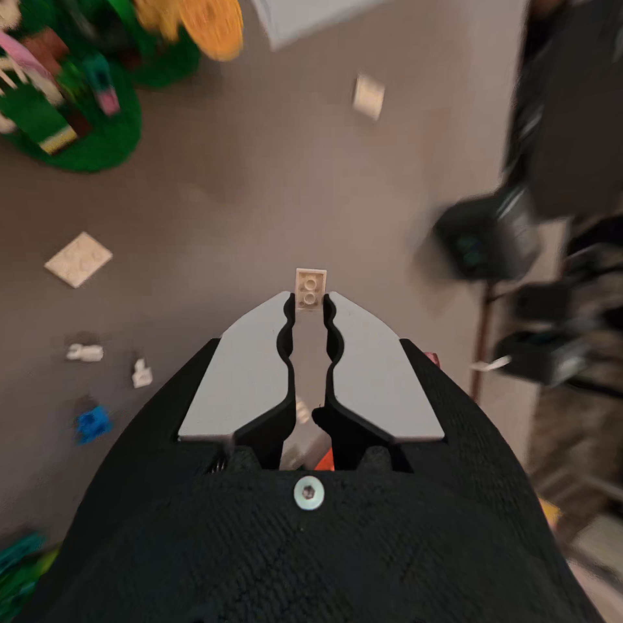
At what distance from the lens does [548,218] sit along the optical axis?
34.2 centimetres

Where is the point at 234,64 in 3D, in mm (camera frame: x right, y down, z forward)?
(-47, -151, 160)

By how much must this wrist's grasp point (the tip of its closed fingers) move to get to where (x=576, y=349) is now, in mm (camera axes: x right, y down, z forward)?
(323, 55, 174)

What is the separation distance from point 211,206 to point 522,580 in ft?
0.63

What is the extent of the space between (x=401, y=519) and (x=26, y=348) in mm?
187

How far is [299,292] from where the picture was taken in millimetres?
142

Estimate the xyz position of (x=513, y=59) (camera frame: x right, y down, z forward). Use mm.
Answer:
(211, -264, 273)

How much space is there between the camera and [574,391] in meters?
2.41

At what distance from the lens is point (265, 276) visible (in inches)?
7.43

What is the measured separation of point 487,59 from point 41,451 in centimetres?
46.8

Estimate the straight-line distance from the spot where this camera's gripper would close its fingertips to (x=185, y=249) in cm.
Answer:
8.6

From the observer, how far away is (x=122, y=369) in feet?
0.51

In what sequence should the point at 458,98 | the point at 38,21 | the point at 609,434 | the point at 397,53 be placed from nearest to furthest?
1. the point at 38,21
2. the point at 397,53
3. the point at 458,98
4. the point at 609,434

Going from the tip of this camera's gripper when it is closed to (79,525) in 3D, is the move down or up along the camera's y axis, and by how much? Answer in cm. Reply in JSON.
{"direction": "down", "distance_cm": 4.8}

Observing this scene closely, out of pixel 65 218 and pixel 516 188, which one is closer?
pixel 65 218

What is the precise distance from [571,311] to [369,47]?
1.108ft

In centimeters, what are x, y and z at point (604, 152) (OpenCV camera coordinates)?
(34.6, -18.8, 30.9)

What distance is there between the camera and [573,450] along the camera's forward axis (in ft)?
8.56

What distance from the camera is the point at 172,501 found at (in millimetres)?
49

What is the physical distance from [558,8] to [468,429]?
545 millimetres

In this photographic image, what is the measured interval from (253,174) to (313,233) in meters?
0.06

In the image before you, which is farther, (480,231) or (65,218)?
(480,231)

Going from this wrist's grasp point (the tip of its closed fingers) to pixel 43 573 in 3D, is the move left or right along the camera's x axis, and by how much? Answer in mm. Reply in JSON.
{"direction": "left", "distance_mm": 149}

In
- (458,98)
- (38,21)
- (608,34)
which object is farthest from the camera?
(608,34)

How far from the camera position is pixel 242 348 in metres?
0.09

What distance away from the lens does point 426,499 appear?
0.05 metres
